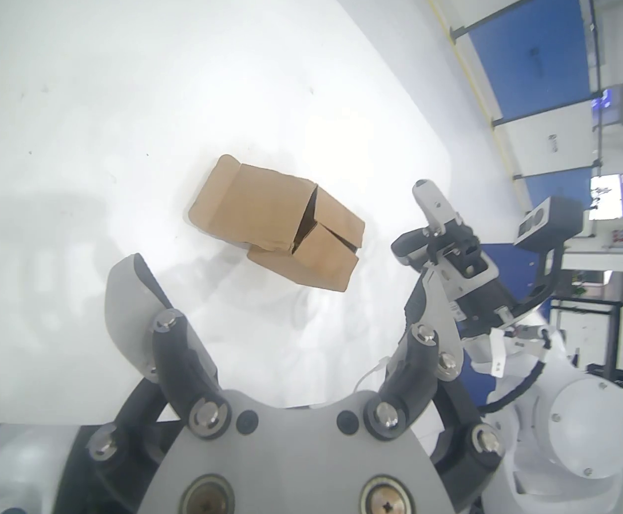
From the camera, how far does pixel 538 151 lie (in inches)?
123.61

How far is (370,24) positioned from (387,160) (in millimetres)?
1740

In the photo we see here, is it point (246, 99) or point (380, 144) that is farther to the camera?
point (380, 144)

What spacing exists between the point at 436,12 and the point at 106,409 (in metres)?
3.458

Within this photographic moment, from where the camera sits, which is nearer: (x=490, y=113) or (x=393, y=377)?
(x=393, y=377)

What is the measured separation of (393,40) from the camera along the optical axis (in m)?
1.664

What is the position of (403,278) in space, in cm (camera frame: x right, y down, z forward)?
(18.3, 4.3, 48.1)

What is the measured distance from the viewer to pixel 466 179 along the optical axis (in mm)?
2524

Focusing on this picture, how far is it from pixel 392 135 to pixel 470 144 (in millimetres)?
2884

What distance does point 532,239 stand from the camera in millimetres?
241

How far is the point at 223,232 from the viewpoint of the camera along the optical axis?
210 millimetres

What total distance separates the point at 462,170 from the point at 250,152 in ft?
9.242

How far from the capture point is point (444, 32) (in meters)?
2.246

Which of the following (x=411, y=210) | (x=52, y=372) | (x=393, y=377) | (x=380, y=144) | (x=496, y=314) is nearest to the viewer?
(x=393, y=377)

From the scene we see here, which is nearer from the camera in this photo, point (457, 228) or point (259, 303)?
point (457, 228)

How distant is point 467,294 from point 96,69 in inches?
14.88

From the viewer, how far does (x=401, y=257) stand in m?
0.327

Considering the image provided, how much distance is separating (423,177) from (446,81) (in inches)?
98.35

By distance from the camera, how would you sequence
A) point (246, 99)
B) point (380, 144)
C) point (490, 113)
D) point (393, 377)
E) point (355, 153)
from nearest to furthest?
point (393, 377) < point (246, 99) < point (355, 153) < point (380, 144) < point (490, 113)

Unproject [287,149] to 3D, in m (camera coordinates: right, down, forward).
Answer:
(-0.030, -0.135, 0.296)

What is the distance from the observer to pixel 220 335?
9.44 inches

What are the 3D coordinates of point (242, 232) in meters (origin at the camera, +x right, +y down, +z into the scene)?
(-0.060, -0.022, 0.206)

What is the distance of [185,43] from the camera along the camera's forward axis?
0.701 feet
